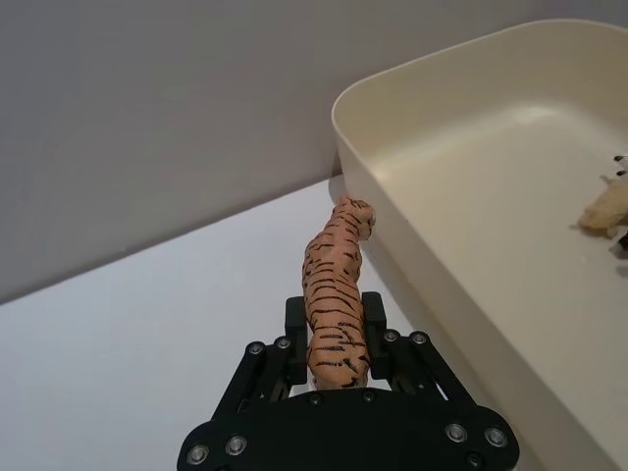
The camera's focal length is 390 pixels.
Q: Say whether the orange striped toy tiger is located less than 200 mm from the camera that shot this. Yes or no? Answer "skip" if you can't see it.
A: yes
Q: Between pixel (483, 161) and pixel (327, 421), which is at greater depth?
A: That would be pixel (483, 161).
Q: farther from camera: pixel (482, 257) or pixel (265, 369)?
A: Pixel (482, 257), I'd say.
